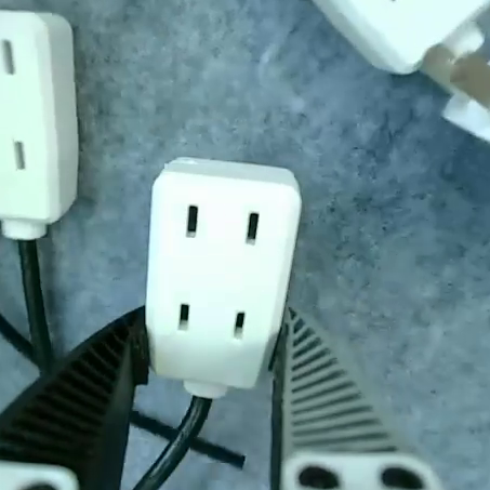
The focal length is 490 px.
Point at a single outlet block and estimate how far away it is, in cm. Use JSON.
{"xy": [222, 272], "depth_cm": 10.9}
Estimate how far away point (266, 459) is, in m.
0.18
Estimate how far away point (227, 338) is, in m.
0.12
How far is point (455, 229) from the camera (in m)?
0.14
